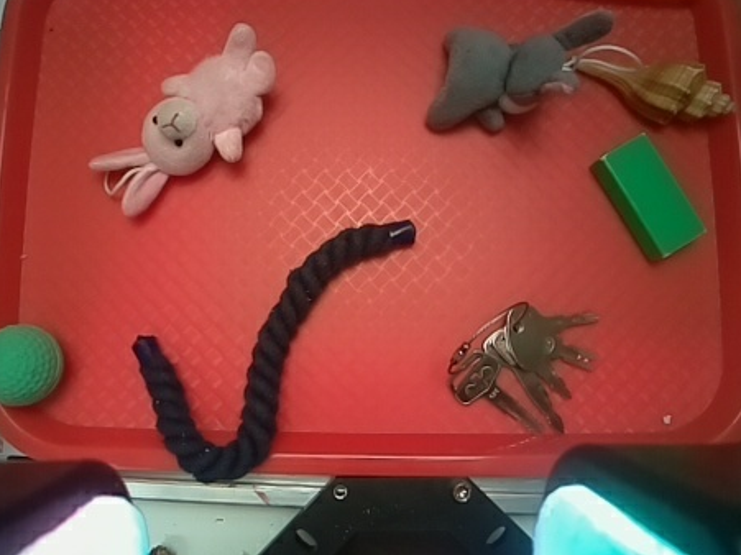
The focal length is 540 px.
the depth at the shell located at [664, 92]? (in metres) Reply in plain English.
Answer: Along the camera's viewing axis, the shell located at [664, 92] is 0.276 metres out.
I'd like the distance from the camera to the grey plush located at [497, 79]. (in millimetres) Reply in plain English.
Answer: The grey plush located at [497, 79] appears at a camera distance of 267 millimetres.
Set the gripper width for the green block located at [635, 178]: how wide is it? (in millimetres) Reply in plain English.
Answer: The true width of the green block located at [635, 178] is 34 millimetres.
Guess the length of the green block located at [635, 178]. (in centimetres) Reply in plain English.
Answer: The object referred to as the green block located at [635, 178] is roughly 6.3 centimetres long.
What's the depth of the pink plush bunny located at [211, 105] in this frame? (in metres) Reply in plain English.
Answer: Seen from the camera, the pink plush bunny located at [211, 105] lies at a depth of 0.272 metres.
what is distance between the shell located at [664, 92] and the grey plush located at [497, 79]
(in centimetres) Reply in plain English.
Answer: A straight line from the shell located at [664, 92] to the grey plush located at [497, 79] would be 9.5 centimetres long.
